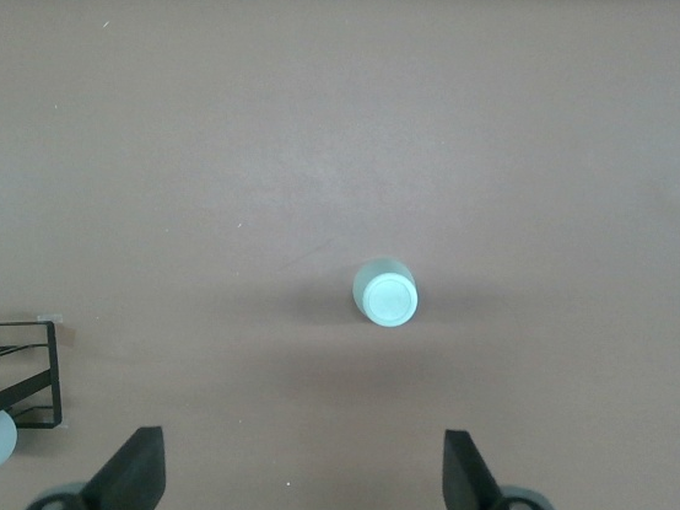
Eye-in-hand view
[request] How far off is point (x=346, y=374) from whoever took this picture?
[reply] The depth is 0.576 metres.
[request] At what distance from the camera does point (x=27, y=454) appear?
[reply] 0.586 metres, roughly.
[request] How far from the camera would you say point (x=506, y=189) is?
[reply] Close to 0.560 metres.
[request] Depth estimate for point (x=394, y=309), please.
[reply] About 0.488 metres from the camera.
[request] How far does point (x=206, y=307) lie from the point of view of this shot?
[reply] Close to 0.572 metres.
